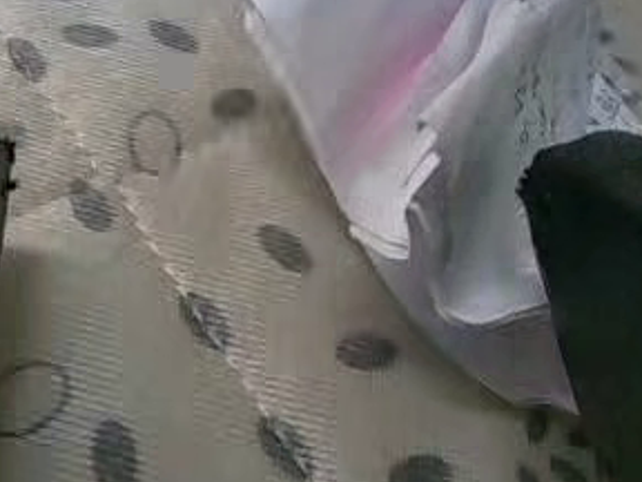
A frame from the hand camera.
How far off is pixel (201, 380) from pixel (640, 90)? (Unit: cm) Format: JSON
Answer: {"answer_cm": 10.6}
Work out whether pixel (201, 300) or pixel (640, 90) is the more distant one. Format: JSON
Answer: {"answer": "pixel (640, 90)"}
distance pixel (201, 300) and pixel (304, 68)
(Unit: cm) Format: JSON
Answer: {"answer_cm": 3.4}
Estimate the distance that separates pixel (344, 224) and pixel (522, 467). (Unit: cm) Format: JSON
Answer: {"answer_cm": 3.8}
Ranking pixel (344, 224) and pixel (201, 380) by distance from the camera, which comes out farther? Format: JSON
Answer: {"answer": "pixel (344, 224)"}
